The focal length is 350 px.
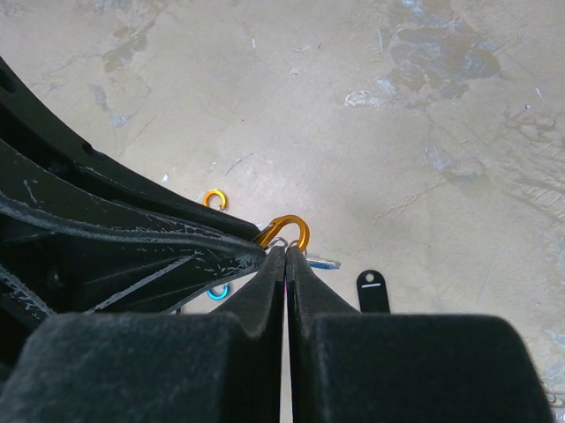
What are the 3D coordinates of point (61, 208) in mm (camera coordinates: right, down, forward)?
(-63, -2, 96)

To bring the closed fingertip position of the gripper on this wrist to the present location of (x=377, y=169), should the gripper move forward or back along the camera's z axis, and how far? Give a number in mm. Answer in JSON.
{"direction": "forward", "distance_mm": 128}

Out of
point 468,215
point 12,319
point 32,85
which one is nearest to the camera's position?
point 12,319

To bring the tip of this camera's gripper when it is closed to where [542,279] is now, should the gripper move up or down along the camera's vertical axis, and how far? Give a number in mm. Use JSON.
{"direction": "down", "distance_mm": 29}

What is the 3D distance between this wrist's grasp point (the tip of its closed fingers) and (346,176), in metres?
0.151

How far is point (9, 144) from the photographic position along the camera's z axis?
10.0cm

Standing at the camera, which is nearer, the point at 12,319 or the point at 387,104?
the point at 12,319

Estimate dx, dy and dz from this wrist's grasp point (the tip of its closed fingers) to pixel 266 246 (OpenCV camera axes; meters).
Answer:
(-0.009, -0.002, 0.011)

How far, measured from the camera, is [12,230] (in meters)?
0.095

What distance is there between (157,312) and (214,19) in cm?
30.1

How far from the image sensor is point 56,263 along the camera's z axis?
0.116 metres

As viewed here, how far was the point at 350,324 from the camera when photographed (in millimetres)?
34

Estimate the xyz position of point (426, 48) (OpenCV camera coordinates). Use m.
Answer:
(0.110, -0.134, 0.273)

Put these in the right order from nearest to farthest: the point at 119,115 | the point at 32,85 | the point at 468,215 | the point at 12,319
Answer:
1. the point at 12,319
2. the point at 468,215
3. the point at 119,115
4. the point at 32,85

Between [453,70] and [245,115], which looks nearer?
[453,70]

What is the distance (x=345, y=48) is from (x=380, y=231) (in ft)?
0.516

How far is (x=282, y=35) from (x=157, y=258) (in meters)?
0.257

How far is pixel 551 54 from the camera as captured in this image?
9.74 inches

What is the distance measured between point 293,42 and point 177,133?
138 millimetres

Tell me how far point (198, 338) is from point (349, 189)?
0.258 metres

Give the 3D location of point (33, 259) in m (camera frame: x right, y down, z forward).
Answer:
(-0.078, 0.013, 0.105)

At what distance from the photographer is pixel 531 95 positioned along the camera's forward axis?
0.817ft

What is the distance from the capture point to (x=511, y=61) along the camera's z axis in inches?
10.02

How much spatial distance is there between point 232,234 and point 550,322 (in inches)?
9.04

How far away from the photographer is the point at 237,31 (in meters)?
0.325

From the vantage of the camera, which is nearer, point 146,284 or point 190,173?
point 146,284

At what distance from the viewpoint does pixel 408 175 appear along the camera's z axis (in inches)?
10.63
